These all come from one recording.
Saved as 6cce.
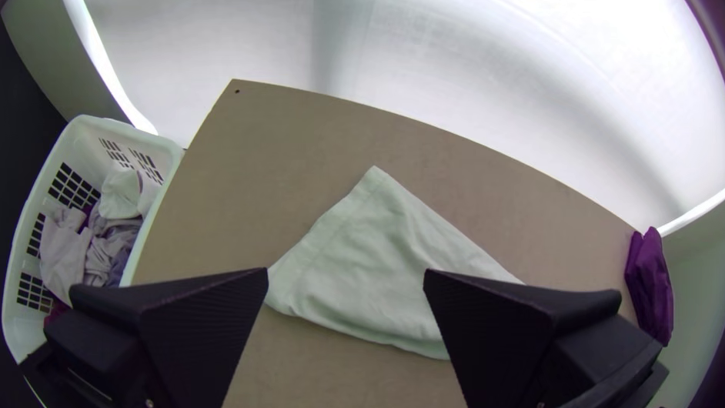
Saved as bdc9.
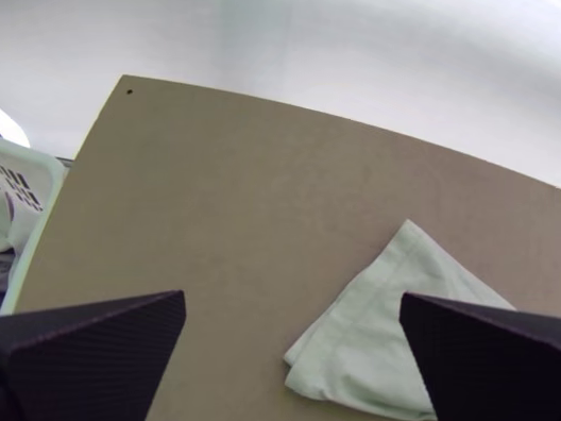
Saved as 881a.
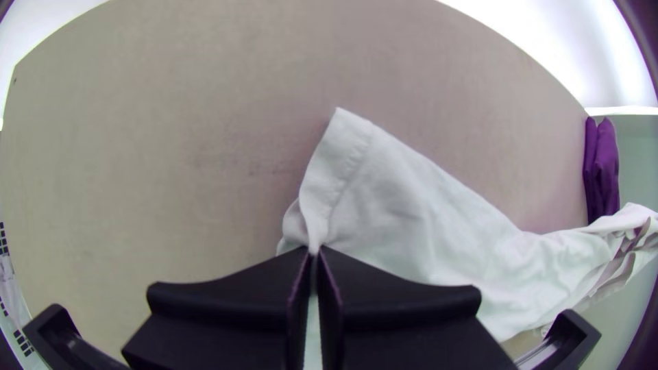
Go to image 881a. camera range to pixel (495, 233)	14.3 centimeters
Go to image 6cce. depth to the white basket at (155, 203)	25.9 centimeters
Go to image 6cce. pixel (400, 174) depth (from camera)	32.8 centimeters
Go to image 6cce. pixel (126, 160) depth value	36.7 centimeters
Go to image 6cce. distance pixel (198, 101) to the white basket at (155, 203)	32.5 centimeters
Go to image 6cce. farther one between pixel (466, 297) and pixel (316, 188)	Pixel (316, 188)
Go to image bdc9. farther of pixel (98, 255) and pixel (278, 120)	Pixel (278, 120)
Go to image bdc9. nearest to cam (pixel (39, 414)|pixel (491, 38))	Pixel (39, 414)
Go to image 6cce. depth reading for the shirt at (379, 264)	26.1 centimeters
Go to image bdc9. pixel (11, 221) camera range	40.0 centimeters
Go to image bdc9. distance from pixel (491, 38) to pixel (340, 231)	26.9 centimeters
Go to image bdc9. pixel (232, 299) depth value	31.2 centimeters
